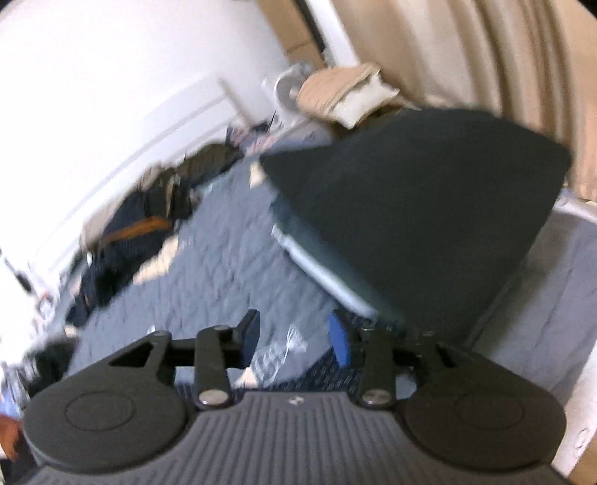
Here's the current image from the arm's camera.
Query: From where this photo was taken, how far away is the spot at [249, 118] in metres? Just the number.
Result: 1.73
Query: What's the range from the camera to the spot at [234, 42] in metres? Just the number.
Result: 1.47
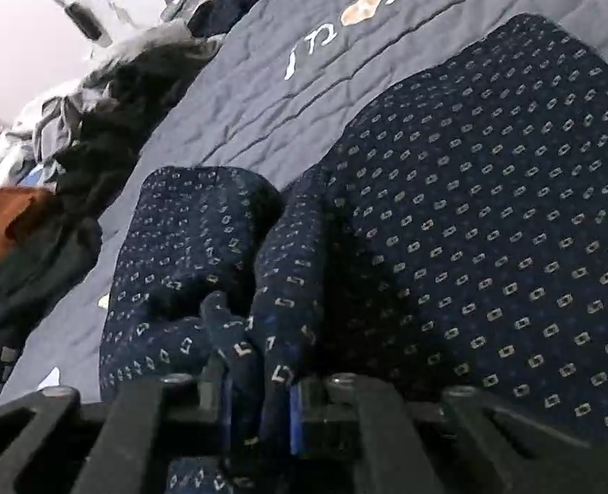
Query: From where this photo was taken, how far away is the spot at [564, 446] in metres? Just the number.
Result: 0.07
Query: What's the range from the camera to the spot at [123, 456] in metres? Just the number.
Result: 0.07
